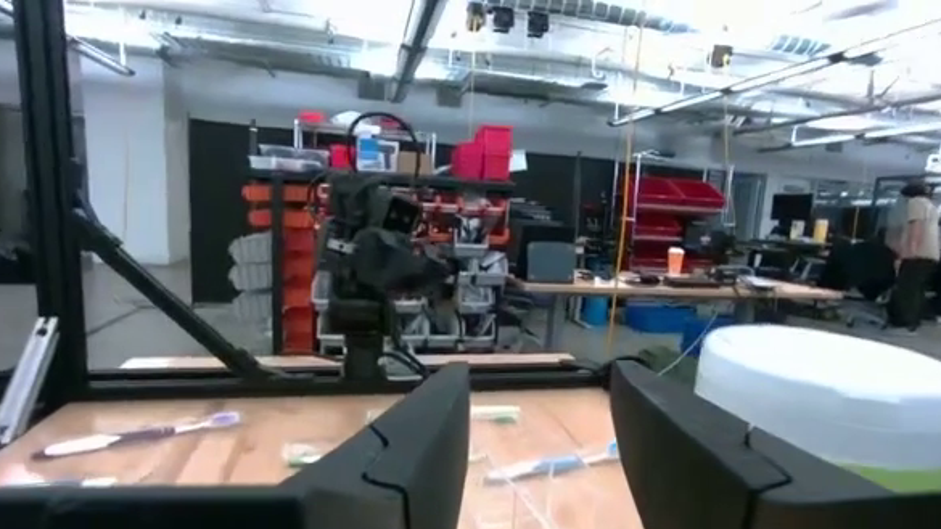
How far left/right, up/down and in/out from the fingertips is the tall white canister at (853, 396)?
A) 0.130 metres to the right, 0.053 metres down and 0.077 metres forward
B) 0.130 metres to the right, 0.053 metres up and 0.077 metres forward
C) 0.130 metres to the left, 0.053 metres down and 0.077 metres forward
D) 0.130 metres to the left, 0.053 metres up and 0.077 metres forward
A)
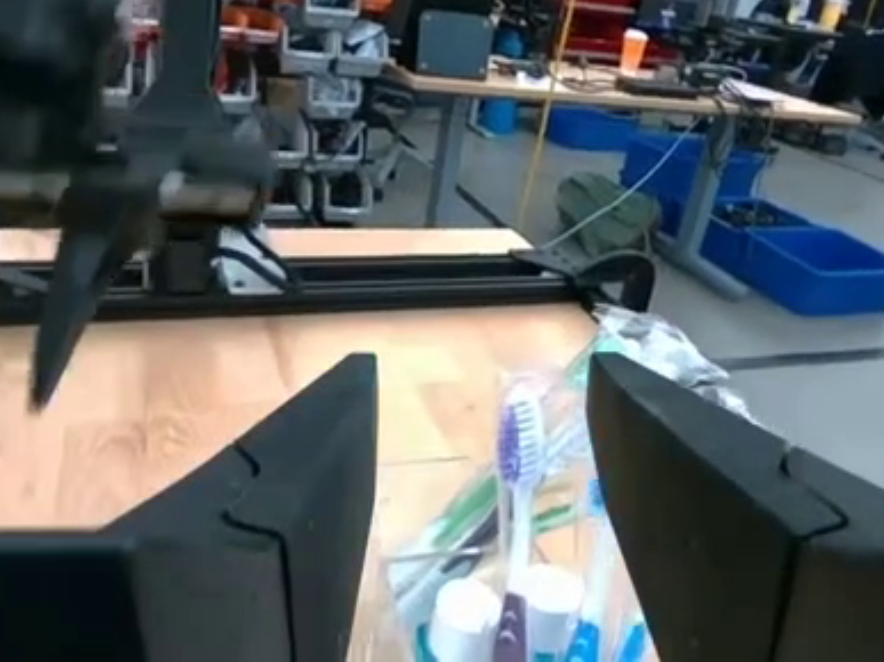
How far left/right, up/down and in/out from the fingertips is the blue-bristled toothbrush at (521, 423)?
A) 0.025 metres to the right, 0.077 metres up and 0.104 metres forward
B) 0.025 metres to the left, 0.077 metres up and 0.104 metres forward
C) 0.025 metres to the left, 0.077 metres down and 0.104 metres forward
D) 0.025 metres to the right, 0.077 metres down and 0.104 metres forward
D)
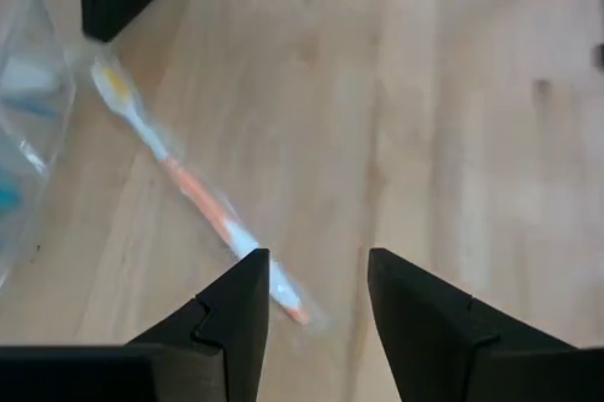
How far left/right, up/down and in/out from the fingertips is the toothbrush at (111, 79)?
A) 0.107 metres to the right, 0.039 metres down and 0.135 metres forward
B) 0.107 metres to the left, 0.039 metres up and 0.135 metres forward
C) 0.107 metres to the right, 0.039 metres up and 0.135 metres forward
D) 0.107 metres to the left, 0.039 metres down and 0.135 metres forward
B)
